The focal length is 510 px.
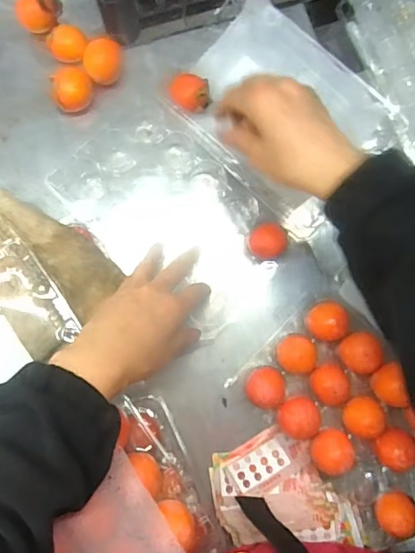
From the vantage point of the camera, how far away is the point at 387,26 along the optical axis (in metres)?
0.534

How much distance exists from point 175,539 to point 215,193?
1.166 ft

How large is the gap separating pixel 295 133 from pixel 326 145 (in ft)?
0.084

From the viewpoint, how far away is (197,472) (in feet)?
1.736

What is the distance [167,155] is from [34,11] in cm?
20.7

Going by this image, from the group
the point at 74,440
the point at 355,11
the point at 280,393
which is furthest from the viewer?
the point at 355,11

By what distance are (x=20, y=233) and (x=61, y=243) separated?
0.041 m

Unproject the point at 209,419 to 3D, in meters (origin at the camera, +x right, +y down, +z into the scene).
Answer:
(0.002, 0.154, 0.541)

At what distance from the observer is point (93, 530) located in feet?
1.220

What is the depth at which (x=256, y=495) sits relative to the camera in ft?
1.718

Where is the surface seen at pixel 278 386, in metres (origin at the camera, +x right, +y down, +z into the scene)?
(0.070, 0.110, 0.512)

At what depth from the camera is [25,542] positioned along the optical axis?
29.3 cm

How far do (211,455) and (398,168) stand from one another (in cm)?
33.9

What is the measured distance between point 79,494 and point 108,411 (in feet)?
0.189

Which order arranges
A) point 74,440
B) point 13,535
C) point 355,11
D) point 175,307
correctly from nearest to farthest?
point 13,535
point 74,440
point 175,307
point 355,11

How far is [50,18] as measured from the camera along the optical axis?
1.792 ft

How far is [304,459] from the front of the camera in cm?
53.1

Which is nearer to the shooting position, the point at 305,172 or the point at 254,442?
the point at 305,172

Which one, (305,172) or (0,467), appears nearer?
(0,467)

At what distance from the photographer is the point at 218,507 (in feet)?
1.704

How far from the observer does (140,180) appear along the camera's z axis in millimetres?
562

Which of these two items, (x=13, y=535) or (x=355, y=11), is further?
(x=355, y=11)

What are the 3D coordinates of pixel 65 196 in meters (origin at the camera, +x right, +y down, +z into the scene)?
(-0.147, -0.083, 0.519)
